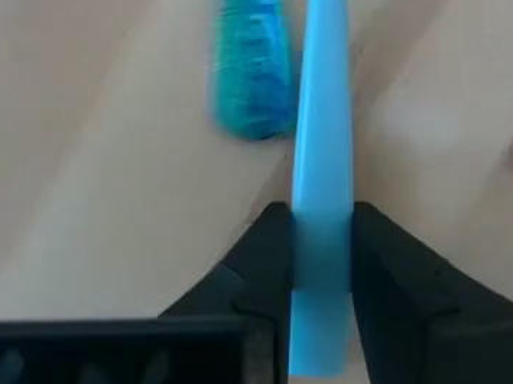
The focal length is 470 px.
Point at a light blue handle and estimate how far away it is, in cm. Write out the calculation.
Position in the image: (322, 172)
Opposite edges: (294, 181), (351, 182)
Span in the image = √((351 - 294)² + (182 - 181)²) = 57 px
True span ≈ 1.2 cm
Depth = focal length × true span / span in the image = 470 × 1.2 / 57 = 9.9 cm
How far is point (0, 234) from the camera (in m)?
0.114
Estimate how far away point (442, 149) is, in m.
0.109
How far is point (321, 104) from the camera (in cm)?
10.0
